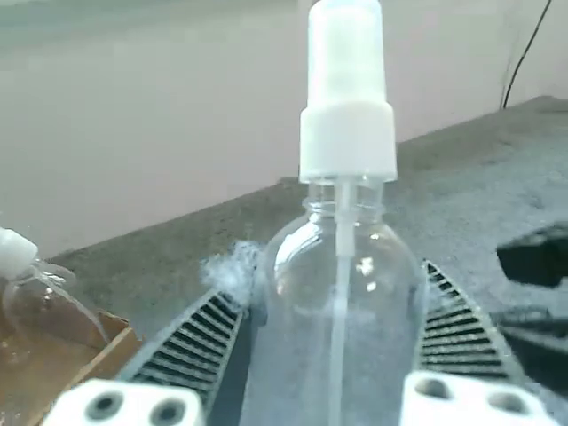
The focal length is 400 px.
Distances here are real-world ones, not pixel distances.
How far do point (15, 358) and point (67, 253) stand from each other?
151mm

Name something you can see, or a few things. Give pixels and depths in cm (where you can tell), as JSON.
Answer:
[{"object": "bottle", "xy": [342, 293], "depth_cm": 8.8}, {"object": "box", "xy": [98, 355]}]

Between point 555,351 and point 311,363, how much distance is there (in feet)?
0.171

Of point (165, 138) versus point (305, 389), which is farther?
point (165, 138)

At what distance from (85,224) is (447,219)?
1.244ft

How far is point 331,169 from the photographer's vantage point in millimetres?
90

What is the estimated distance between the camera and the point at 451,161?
499 millimetres

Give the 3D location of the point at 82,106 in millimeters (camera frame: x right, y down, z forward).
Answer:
(-197, -103, 395)

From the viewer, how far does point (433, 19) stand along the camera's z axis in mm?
519

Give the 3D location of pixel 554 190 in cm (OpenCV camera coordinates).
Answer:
(27.5, -2.2, 40.9)

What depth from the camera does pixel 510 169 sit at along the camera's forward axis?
459 millimetres

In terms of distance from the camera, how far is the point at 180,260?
0.397 metres

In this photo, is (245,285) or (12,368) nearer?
(245,285)

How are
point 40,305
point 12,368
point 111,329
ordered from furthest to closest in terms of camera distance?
1. point 12,368
2. point 111,329
3. point 40,305

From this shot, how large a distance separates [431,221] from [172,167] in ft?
0.933

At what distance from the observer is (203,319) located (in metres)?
0.101

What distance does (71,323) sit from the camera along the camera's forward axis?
1.017 ft

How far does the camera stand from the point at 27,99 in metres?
0.373
